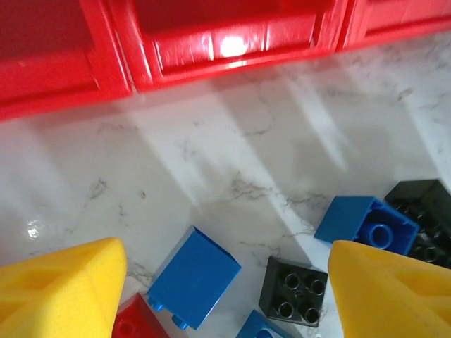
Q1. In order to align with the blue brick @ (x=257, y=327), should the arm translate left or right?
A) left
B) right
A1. B) right

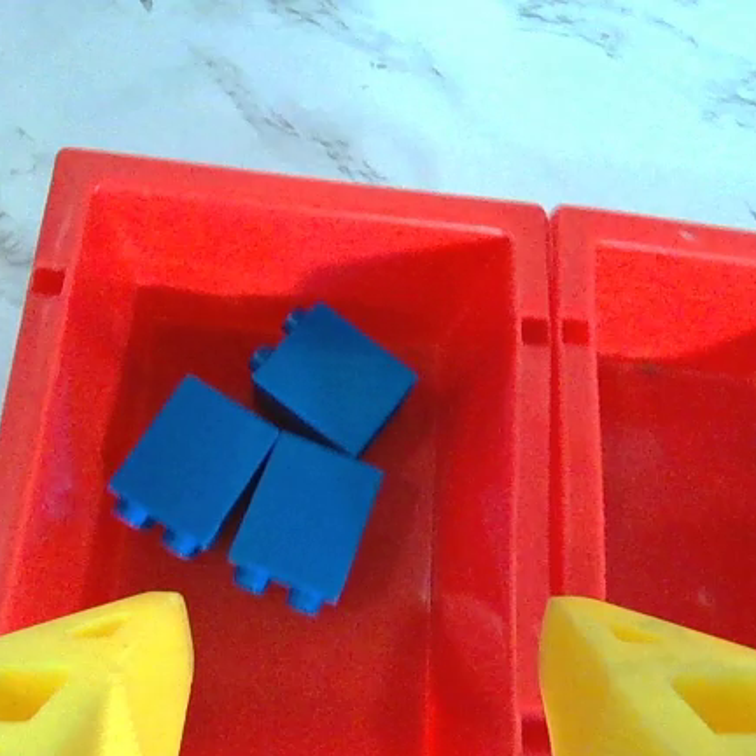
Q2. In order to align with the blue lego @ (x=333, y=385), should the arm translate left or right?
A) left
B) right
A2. A) left

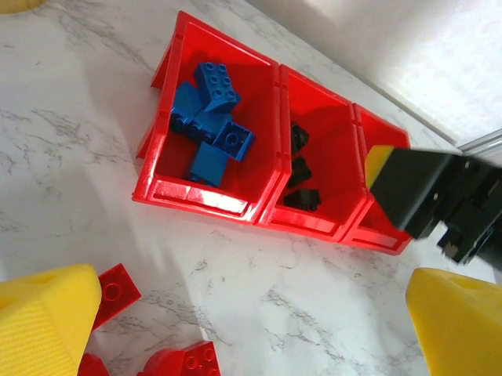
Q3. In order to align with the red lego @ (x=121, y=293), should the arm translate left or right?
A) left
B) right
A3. A) left

